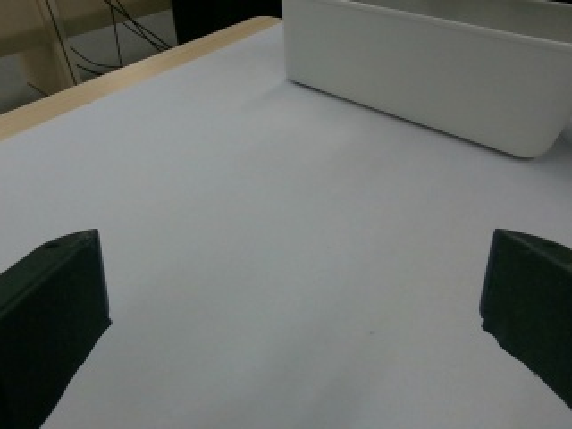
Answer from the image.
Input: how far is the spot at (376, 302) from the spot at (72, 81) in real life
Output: 1.724 metres.
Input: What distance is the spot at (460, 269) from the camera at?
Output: 0.250 metres.
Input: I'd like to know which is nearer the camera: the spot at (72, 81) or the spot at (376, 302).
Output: The spot at (376, 302).
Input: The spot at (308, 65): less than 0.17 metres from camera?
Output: No.
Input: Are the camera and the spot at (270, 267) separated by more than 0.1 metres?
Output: Yes.
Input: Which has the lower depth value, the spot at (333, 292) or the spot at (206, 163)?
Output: The spot at (333, 292).
